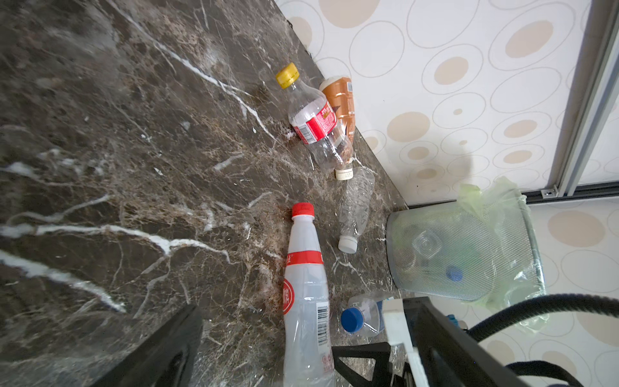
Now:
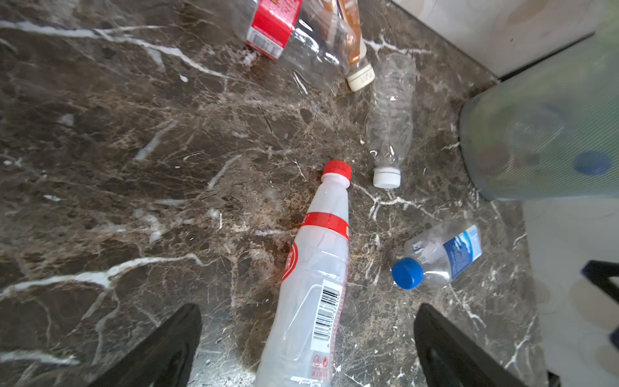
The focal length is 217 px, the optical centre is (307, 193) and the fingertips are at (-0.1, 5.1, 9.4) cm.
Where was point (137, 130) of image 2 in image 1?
[220, 150]
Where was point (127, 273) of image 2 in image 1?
[182, 248]
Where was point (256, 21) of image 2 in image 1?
[310, 121]
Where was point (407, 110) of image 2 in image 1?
[367, 204]
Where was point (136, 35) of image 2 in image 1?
[238, 94]
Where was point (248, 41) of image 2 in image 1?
[296, 126]
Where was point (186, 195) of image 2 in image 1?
[234, 205]
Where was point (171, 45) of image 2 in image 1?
[253, 108]
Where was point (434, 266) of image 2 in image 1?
[369, 319]
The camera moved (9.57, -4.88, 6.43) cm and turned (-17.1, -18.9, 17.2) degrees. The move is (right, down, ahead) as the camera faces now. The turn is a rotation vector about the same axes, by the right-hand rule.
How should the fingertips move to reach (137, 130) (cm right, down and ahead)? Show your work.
In image 1: (220, 150)
Lens distortion: small
With the camera's turn undone = (220, 150) rotated by (17.1, 18.9, -17.2) degrees = (273, 102)
Disparity in x = 273 − 137 = 136 px
Pixels from centre = 273 − 307 = -34 px
Depth = (focal length × move right − pixels from centre × move ahead) ÷ disparity = (217 × 9.57 − (-34) × 6.43) ÷ 136 = (2076.69 − (-218.62)) ÷ 136 = 2295.31 ÷ 136 = 16.9 cm
Right of the camera ≈ -13.3 cm
Down from the camera ≈ -4.6 cm
From the fingertips = (right, down, depth) − fingertips = (-13.3, -4.6, 16.9) − (-0.1, 5.1, 9.4) = (-13.2, -9.7, 7.5) cm
Between the fingers? no
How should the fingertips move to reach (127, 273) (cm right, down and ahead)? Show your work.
In image 1: (182, 248)
Lens distortion: small
With the camera's turn undone = (182, 248) rotated by (17.1, 18.9, -17.2) degrees = (276, 200)
Disparity in x = 276 − 127 = 149 px
Pixels from centre = 276 − 307 = -31 px
Depth = (focal length × move right − pixels from centre × move ahead) ÷ disparity = (217 × 9.57 − (-31) × 6.43) ÷ 149 = (2076.69 − (-199.33)) ÷ 149 = 2276.02 ÷ 149 = 15.3 cm
Right of the camera ≈ -12.7 cm
Down from the camera ≈ 5.3 cm
From the fingertips = (right, down, depth) − fingertips = (-12.7, 5.3, 15.3) − (-0.1, 5.1, 9.4) = (-12.6, 0.2, 5.9) cm
Between the fingers? no
